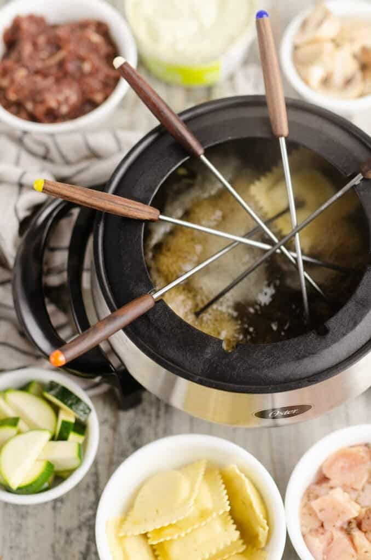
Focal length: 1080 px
Query: Width across the black pot handle at (36,295), please.
Options: 49 mm | 96 mm
Result: 49 mm
Query: 10 mm wide hole, the raw chicken chunk at (335,508) pass or not
Options: No | Yes
Result: No
Query: how long is the zucchini slice at (32,410) actually, not in the image
Options: 47 mm | 25 mm | 14 mm
Result: 47 mm
Query: Need the closer of the mushroom slice at (314,62) and the black pot handle at (36,295) to the camera.
Options: the mushroom slice | the black pot handle
Result: the black pot handle
